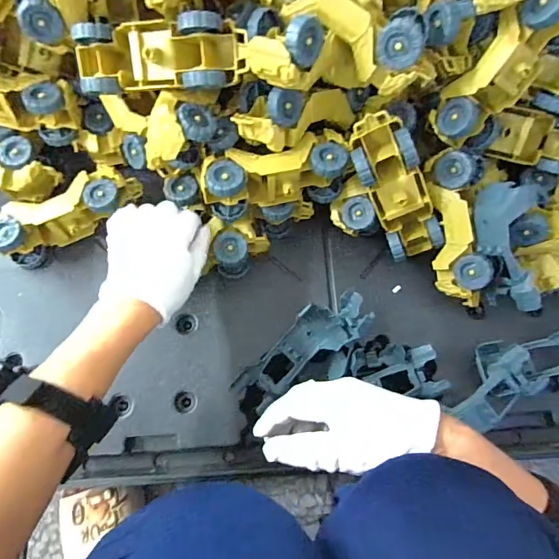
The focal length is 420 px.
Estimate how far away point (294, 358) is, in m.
0.46
